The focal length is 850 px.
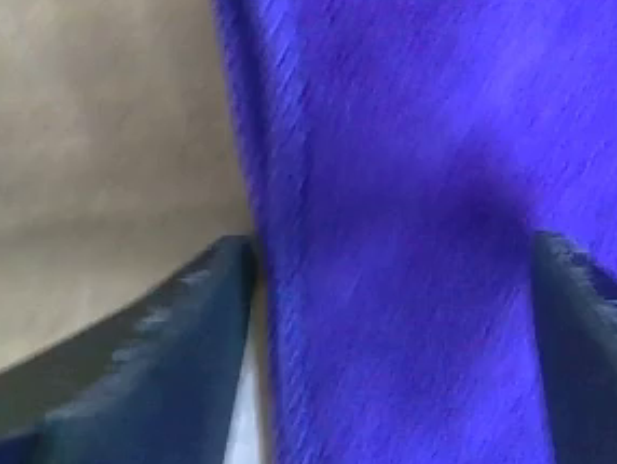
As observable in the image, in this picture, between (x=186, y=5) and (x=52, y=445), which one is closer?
(x=52, y=445)

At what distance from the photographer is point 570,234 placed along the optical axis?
6.12 inches

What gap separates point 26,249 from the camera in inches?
5.74

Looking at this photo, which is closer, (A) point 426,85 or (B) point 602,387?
(B) point 602,387

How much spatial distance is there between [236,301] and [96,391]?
57mm

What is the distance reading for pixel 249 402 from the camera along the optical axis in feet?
0.540

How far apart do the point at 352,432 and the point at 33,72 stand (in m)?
0.082

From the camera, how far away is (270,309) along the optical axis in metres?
0.146

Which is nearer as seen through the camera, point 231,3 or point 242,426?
point 231,3

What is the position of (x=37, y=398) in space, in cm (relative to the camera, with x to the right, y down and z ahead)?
(-2.5, 1.5, 8.3)

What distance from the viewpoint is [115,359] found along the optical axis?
3.71 inches

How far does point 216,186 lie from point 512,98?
0.178 feet

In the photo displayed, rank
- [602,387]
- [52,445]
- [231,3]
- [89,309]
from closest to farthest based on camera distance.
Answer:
[52,445], [602,387], [231,3], [89,309]

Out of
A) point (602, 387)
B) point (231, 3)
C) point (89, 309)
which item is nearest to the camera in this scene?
point (602, 387)

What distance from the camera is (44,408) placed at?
0.080 m

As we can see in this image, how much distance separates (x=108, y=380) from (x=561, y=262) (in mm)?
70

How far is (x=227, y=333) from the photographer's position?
0.443 feet

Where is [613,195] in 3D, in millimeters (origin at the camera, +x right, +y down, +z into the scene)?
(58, -7, 155)

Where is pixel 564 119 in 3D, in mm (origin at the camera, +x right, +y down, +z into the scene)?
(46, -21, 148)

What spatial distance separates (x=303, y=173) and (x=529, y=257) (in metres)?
0.047

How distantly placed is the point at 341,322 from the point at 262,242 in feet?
0.067

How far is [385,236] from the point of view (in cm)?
14.6

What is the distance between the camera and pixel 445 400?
158 mm
